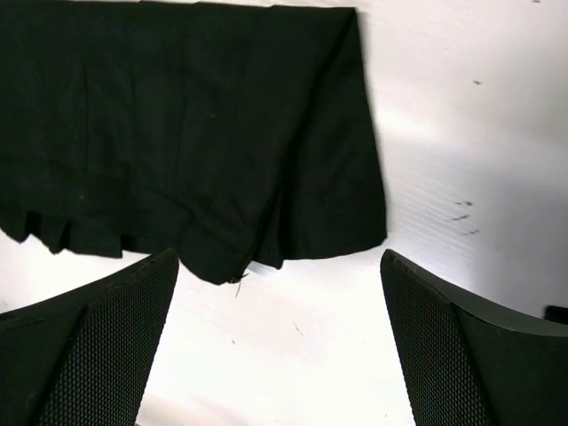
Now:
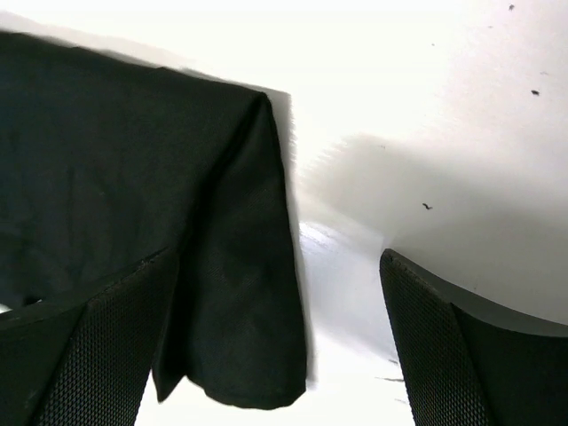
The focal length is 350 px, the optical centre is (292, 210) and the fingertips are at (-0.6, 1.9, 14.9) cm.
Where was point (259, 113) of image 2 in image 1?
[351, 25]
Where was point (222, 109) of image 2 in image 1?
[321, 28]
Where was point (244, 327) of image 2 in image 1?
[341, 185]
